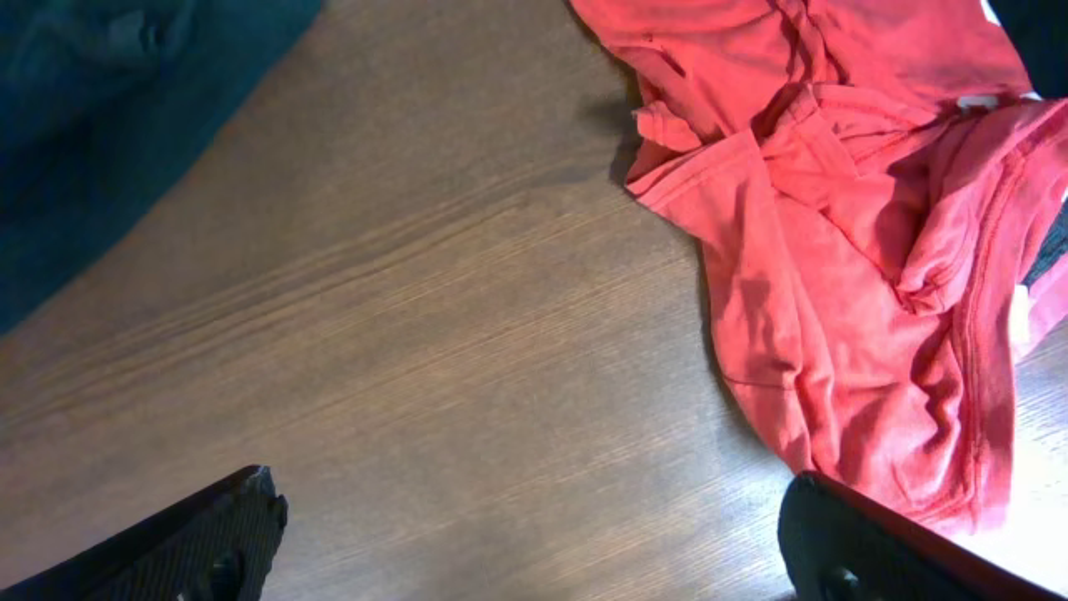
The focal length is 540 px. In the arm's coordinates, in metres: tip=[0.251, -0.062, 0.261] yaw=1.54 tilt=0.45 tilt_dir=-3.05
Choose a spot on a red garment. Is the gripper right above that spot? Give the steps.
Red garment: at (865, 197)
Going straight down, the gripper lands at: (554, 358)
Offset right in the image ≈ 0.186 m
Offset up in the image ≈ 0.103 m
Image right, in the arm's axes = (cos(yaw), sin(yaw)) = (cos(1.54), sin(1.54)) = (0.031, 1.000)
Image up, in the arm's axes = (-sin(yaw), cos(yaw)) = (-1.000, 0.031)
Move = offset right · image right + offset up · image up = 0.186 · (0.031, 1.000) + 0.103 · (-1.000, 0.031) = (-0.097, 0.189) m
New position = tip + move = (0.251, -0.062) + (-0.097, 0.189) = (0.154, 0.127) m
Length of the move = √((-0.097)² + 0.189²) = 0.212 m
Lined up (within 0.02 m)? 0.212 ≥ 0.02, so no
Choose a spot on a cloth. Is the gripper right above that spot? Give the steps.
Cloth: at (130, 72)
Going straight down, the gripper lands at: (554, 358)
Offset right in the image ≈ -0.291 m
Offset up in the image ≈ 0.192 m
Image right, in the arm's axes = (cos(yaw), sin(yaw)) = (cos(1.54), sin(1.54)) = (0.031, 1.000)
Image up, in the arm's axes = (-sin(yaw), cos(yaw)) = (-1.000, 0.031)
Move = offset right · image right + offset up · image up = -0.291 · (0.031, 1.000) + 0.192 · (-1.000, 0.031) = (-0.201, -0.285) m
New position = tip + move = (0.251, -0.062) + (-0.201, -0.285) = (0.050, -0.347) m
Length of the move = √((-0.201)² + (-0.285)²) = 0.349 m
Lined up (within 0.02 m)? 0.349 ≥ 0.02, so no
